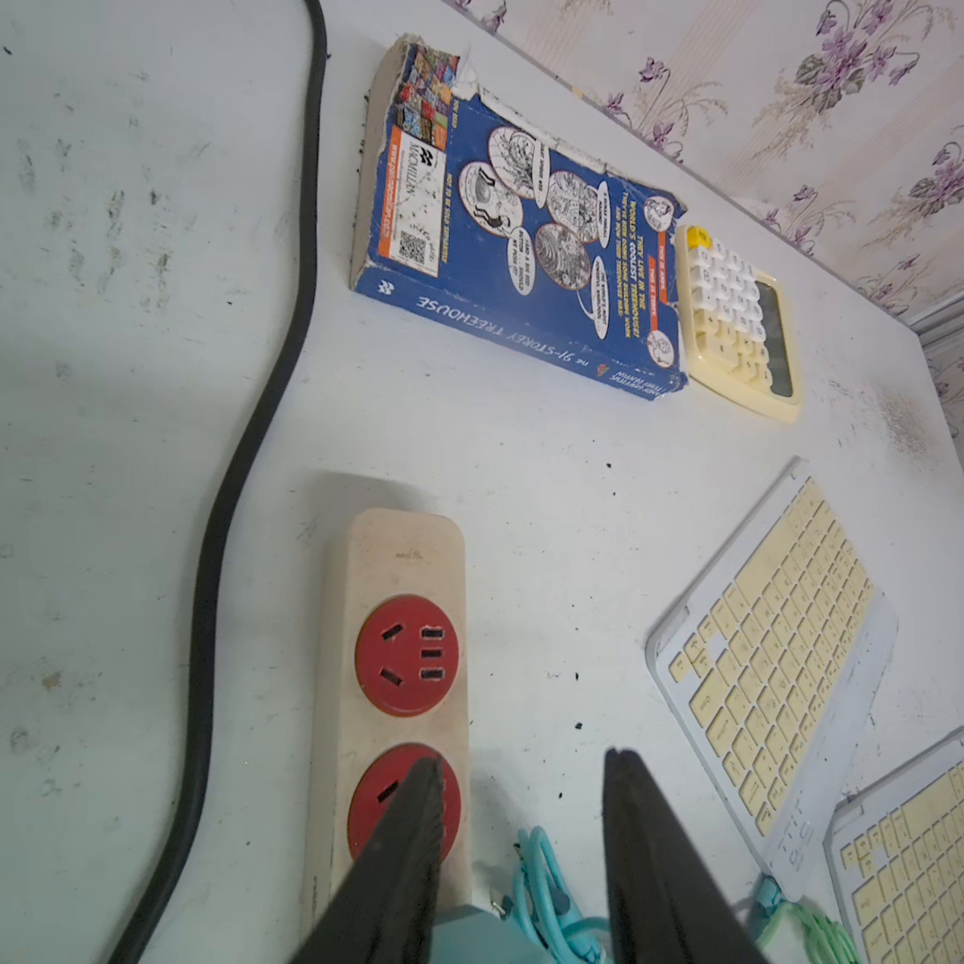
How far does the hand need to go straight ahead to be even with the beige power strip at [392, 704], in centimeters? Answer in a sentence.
The fingertips would come level with the beige power strip at [392, 704] after a forward move of 6.1 cm.
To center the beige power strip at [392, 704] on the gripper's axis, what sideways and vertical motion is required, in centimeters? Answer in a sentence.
In the gripper frame, pointing the fingers straight at the beige power strip at [392, 704] calls for a shift of 4.4 cm to the left and 5.2 cm down.
